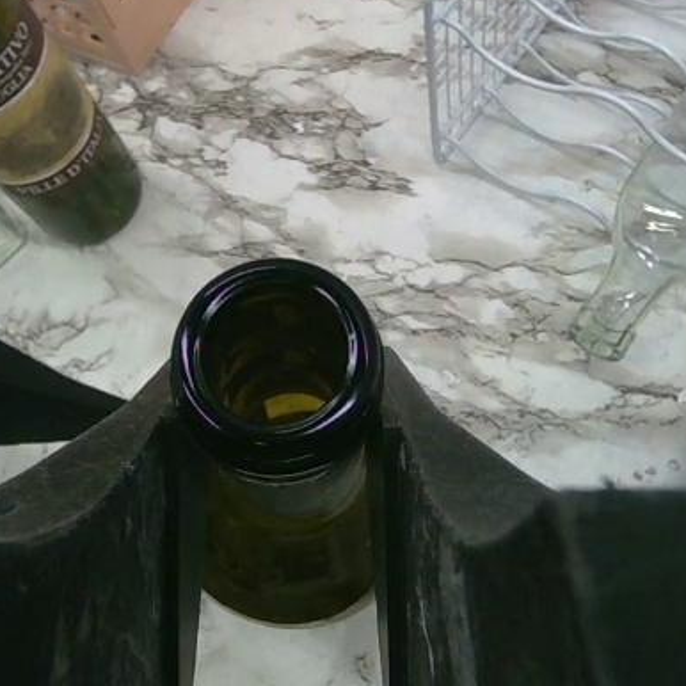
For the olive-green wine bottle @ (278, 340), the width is 2.5 centimeters.
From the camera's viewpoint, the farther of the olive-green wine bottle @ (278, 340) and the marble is the marble.
